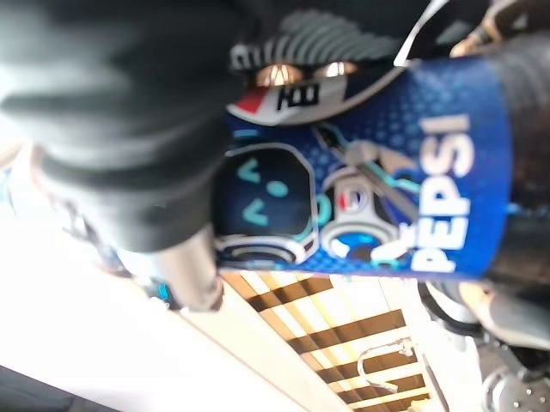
Prompt: Work out how far point (216,20) is from the camera's viewpoint.
Response: 48 mm

Prompt: depth from camera for point (369,73)
Response: 77 mm

Prompt: depth from camera for point (201,195)
Response: 71 mm

